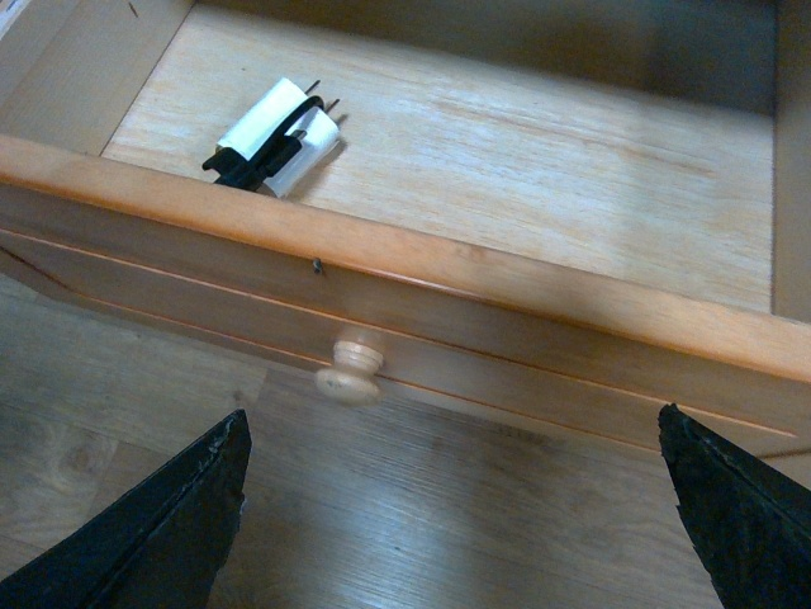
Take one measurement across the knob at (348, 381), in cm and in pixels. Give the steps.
Physical size ≈ 2.0 cm
Edges: (347, 403), (351, 342)
Size in the image = sqrt((351 - 347)^2 + (403 - 342)^2) = 61 px
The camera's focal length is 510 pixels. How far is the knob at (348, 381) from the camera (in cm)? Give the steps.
Depth = focal length * physical size / size in the image = 510 * 2.0 / 61 = 16.7 cm
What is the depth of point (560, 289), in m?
0.114
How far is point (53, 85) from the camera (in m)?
0.217
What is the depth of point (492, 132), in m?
0.259
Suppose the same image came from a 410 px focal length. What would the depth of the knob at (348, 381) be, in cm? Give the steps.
Depth = focal length * physical size / size in the image = 410 * 2.0 / 61 = 13.4 cm
